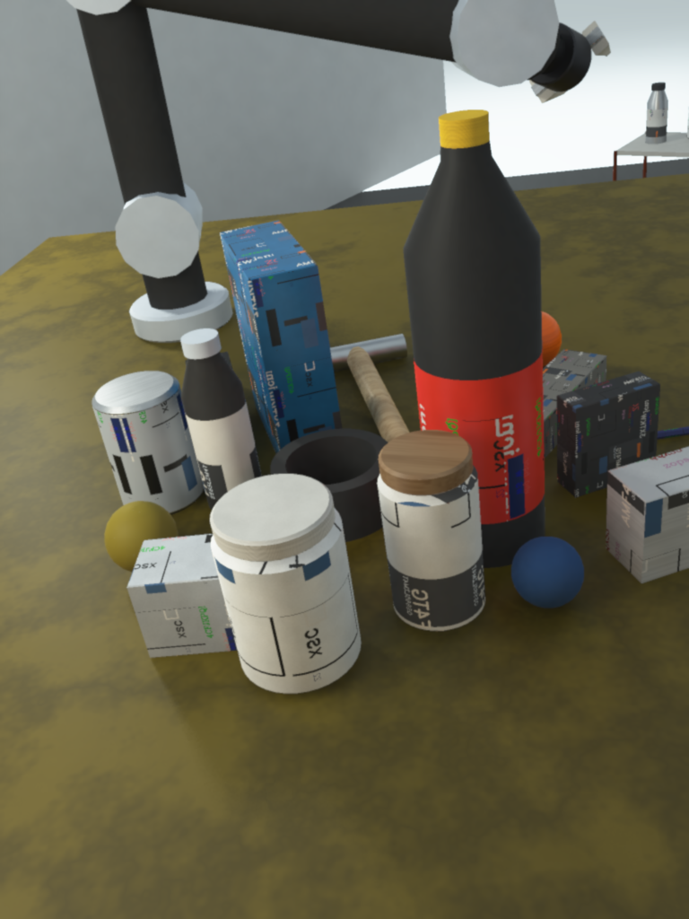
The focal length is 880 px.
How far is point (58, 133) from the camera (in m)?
3.533
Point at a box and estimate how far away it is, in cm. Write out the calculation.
Position in the image: (179, 598)
Edges: (164, 538), (190, 653)
Size in pixels = √((190 − 164)² + (653 − 538)²) = 118 px
Physical size ≈ 8.2 cm
Depth = focal length × physical size ÷ size in pixels = 880 × 8.2 ÷ 118 = 61.2 cm
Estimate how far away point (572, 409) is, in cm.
67.4
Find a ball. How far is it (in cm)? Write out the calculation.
Position in the image: (136, 529)
Edges: (108, 553), (164, 510)
Size in pixels = √((164 − 108)² + (553 − 510)²) = 71 px
Physical size ≈ 5.3 cm
Depth = focal length × physical size ÷ size in pixels = 880 × 5.3 ÷ 71 = 65.7 cm
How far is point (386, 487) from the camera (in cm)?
55.8
